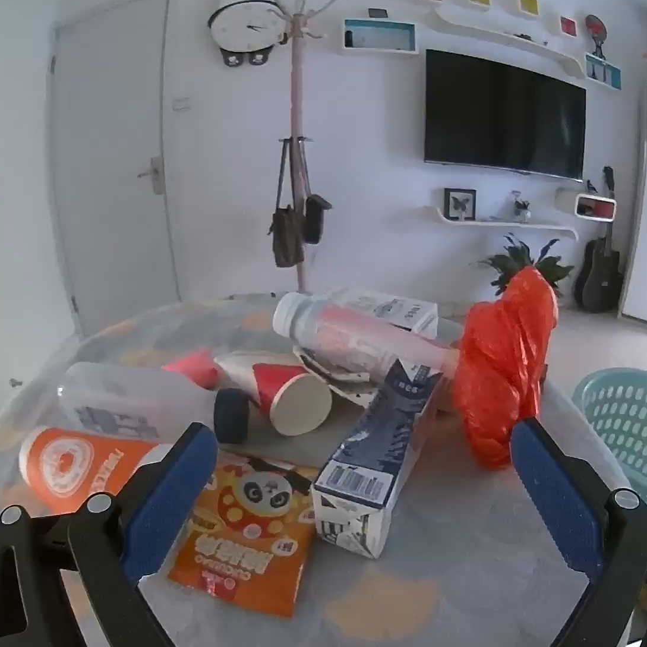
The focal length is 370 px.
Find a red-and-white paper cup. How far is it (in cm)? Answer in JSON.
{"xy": [289, 399], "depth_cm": 25.0}
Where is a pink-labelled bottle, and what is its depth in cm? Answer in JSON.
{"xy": [354, 337], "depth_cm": 28.7}
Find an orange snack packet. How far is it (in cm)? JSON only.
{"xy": [247, 530], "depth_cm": 18.2}
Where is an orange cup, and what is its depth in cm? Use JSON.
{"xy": [75, 464], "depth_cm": 15.2}
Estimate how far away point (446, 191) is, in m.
1.846
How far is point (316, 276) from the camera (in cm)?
194.1
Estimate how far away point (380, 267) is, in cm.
197.5
